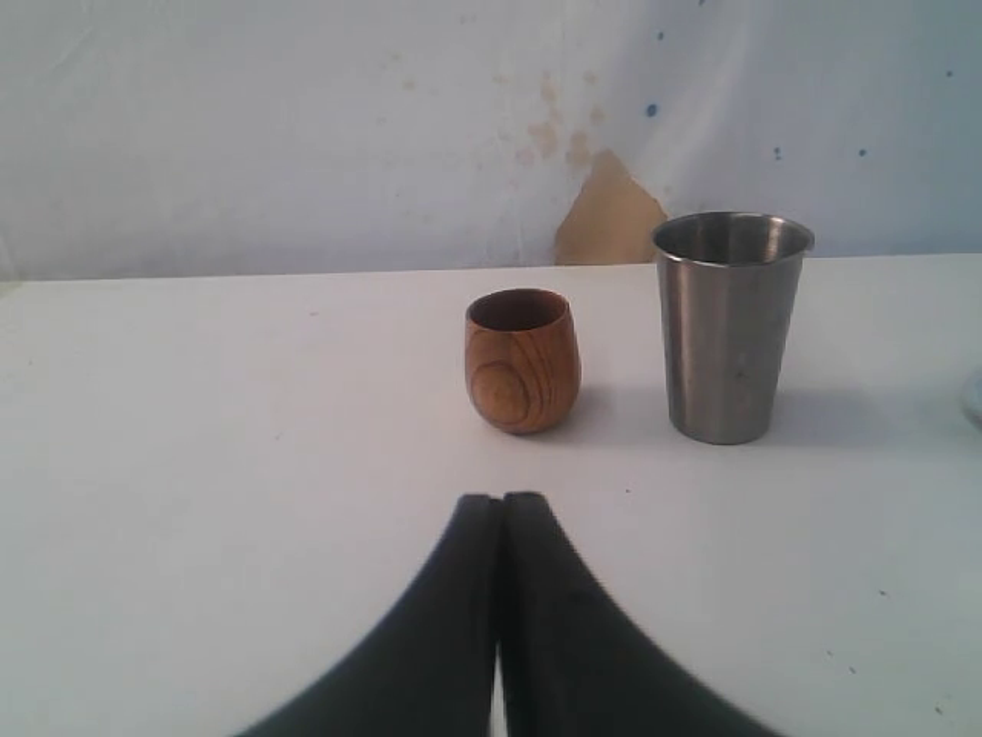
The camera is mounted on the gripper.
(1) If the dark-brown wooden cup were shoved sideways into the steel tumbler, which side of the dark-brown wooden cup would take the hit, left or right, as the camera sees it?
A: right
B: left
Solution: A
(2) Switching this landscape shot to portrait by rotating it 90 degrees to the right, is the steel tumbler below or above the dark-brown wooden cup?
A: above
B: below
Solution: B
